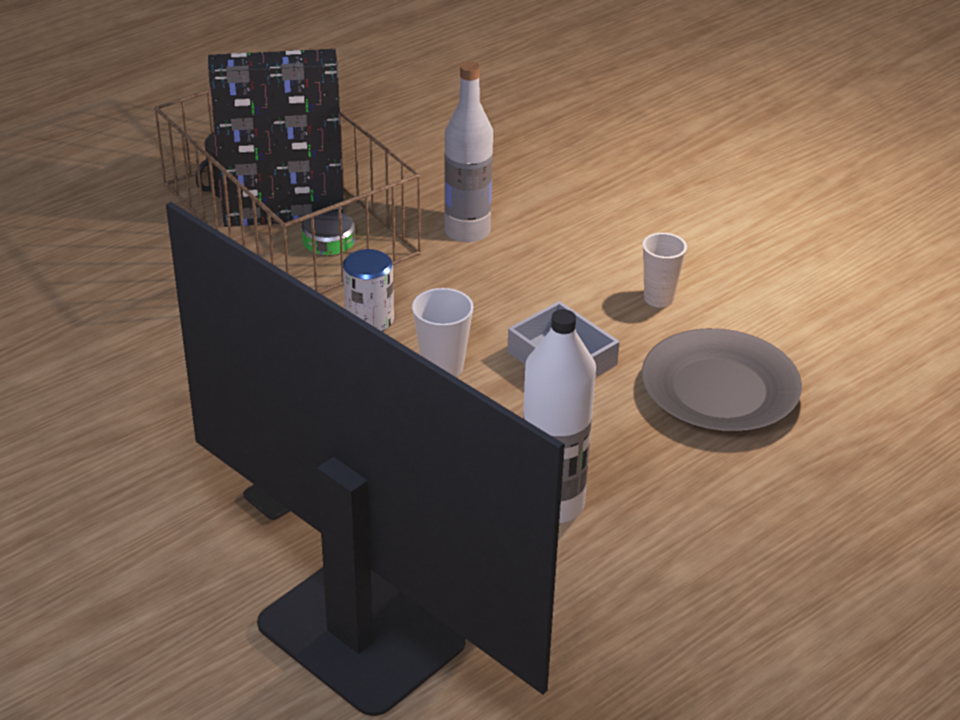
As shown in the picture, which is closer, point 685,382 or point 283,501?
point 283,501

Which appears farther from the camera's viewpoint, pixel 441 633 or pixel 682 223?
pixel 682 223

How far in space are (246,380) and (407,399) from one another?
295mm

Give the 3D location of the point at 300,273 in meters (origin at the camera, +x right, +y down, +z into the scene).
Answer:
(-0.283, -0.137, 2.542)

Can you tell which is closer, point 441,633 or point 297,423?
point 297,423

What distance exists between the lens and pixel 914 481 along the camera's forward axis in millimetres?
2198

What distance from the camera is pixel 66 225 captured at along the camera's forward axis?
2.633 m

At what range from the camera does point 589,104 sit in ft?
9.726

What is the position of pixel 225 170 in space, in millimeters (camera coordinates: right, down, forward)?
(-393, -293, 2488)

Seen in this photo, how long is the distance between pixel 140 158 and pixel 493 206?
0.626 metres

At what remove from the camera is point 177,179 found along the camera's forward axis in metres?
2.734

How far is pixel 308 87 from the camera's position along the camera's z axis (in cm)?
249.5

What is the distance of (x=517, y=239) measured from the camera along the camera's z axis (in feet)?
8.613

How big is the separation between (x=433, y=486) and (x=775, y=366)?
837mm

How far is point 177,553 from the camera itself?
206.8cm

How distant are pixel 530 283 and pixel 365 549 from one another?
2.628 ft

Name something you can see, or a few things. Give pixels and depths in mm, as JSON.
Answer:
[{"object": "cup", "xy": [443, 327], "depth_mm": 2268}, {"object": "monitor", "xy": [371, 478], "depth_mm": 1770}]

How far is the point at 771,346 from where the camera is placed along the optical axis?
2.384 metres
